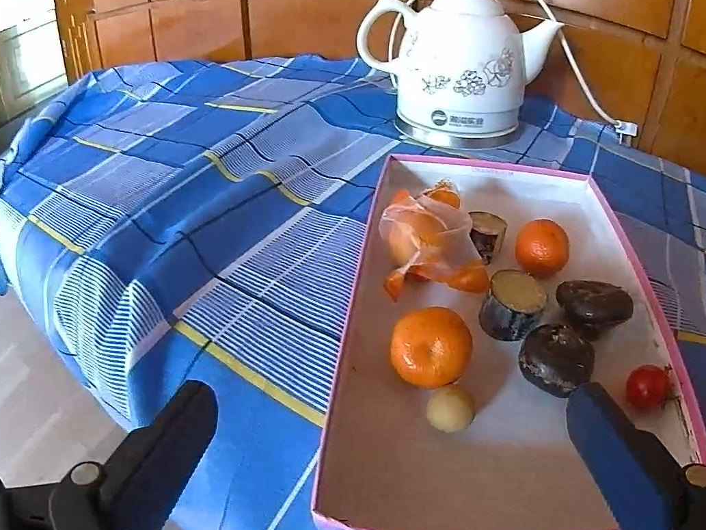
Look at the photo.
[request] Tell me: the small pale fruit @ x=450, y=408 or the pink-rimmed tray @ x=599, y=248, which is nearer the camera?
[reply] The small pale fruit
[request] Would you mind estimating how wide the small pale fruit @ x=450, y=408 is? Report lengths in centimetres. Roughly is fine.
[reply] Approx. 2 cm
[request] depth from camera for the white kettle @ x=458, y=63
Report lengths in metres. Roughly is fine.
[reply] Approx. 0.39 m
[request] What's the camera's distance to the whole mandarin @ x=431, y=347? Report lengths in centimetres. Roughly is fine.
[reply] Approx. 20 cm
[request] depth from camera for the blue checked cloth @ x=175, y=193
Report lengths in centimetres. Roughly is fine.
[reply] Approx. 34 cm
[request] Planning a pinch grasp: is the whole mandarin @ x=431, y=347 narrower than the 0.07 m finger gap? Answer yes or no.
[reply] Yes
